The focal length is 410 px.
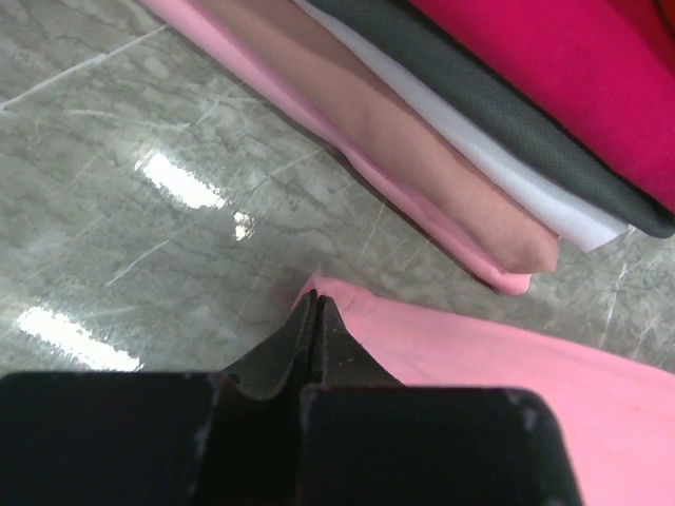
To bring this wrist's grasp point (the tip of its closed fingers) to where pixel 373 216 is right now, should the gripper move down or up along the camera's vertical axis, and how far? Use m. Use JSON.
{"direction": "up", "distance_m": 0.037}

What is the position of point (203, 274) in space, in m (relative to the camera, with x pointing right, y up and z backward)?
(-0.059, -0.008, -0.183)

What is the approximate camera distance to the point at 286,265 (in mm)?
194

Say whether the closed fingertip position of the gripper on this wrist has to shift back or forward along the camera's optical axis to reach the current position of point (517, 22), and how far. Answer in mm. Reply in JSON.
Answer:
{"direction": "back", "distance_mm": 42}

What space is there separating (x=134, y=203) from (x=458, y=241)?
0.488 feet

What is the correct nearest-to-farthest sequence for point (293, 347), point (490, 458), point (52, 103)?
point (490, 458), point (293, 347), point (52, 103)

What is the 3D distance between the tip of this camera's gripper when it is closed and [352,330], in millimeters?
58

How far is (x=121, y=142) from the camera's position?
169 mm

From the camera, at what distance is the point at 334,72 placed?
15.4 centimetres

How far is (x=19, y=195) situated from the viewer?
0.524ft

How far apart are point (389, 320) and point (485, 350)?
0.204ft

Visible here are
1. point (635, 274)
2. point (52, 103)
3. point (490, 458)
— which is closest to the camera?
point (490, 458)

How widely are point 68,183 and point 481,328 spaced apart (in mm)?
210

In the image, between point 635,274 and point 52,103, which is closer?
point 52,103

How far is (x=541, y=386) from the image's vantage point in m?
0.241

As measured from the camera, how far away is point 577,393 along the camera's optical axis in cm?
24.9

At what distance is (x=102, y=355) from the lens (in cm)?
17.2

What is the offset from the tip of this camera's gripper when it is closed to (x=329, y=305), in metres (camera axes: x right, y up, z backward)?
(0.004, 0.002, 0.017)

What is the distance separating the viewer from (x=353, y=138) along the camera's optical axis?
0.563 ft

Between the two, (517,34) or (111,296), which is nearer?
(517,34)

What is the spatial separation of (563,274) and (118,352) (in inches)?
9.53

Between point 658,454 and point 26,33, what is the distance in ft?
1.359

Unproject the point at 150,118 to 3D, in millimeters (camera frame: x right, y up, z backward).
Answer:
(-78, 58, -172)

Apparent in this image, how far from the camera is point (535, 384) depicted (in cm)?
23.9

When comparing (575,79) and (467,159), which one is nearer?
(575,79)

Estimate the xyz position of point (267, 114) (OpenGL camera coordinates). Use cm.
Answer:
(-3.1, 6.4, -18.7)
